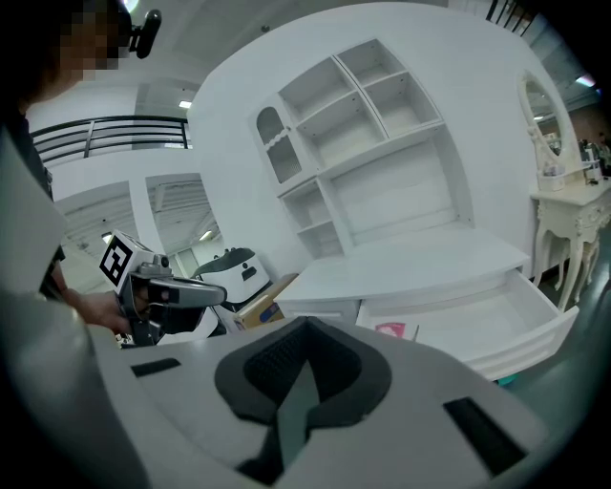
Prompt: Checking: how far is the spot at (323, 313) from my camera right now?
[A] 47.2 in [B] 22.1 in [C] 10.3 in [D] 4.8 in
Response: B

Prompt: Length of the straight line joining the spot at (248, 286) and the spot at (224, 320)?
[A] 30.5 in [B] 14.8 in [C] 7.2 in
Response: B

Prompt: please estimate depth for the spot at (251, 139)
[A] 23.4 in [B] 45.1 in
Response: B

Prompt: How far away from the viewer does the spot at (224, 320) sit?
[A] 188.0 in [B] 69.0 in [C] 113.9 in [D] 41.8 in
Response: D

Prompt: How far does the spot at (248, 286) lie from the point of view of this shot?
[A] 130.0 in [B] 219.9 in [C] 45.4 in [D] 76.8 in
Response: C

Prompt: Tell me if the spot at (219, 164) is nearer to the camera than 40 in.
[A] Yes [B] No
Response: B

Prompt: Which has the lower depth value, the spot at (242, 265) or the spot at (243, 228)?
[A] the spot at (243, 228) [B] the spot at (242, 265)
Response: B

